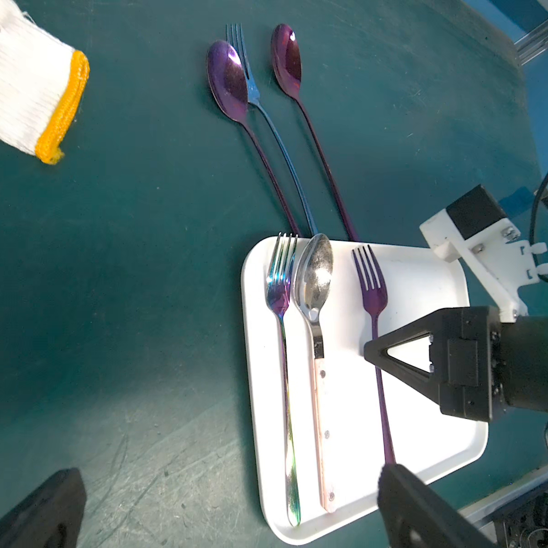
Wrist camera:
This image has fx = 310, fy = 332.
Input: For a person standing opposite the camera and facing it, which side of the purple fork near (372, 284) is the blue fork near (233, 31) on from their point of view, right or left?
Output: right
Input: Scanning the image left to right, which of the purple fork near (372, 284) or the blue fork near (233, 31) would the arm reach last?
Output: the purple fork
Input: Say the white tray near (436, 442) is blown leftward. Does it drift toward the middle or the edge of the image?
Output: the middle
